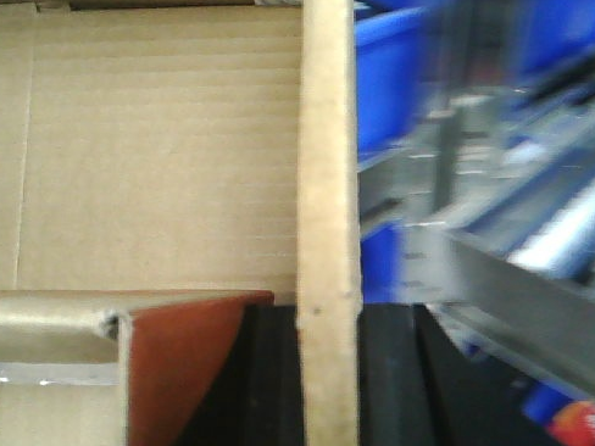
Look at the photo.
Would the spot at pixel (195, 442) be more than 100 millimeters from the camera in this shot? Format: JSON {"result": false}
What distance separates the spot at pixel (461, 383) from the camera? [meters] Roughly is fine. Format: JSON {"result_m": 0.08}
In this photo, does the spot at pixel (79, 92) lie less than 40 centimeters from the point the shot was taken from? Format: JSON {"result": true}
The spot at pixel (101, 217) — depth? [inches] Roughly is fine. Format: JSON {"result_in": 11}
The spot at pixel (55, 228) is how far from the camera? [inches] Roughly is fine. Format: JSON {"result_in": 11}
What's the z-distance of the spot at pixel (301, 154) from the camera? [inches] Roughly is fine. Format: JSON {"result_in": 3}
